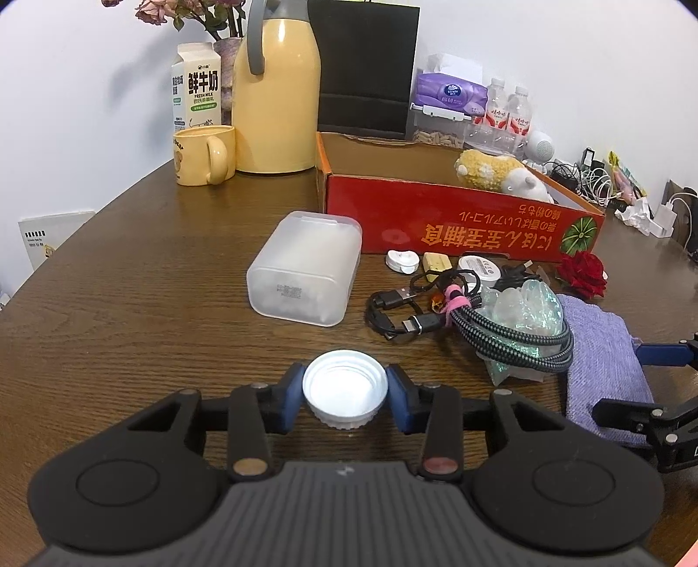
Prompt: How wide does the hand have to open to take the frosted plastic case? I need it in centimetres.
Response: 6.4

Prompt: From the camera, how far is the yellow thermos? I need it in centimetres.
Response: 39.7

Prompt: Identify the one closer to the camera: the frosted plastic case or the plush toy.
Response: frosted plastic case

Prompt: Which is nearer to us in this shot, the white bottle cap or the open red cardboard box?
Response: white bottle cap

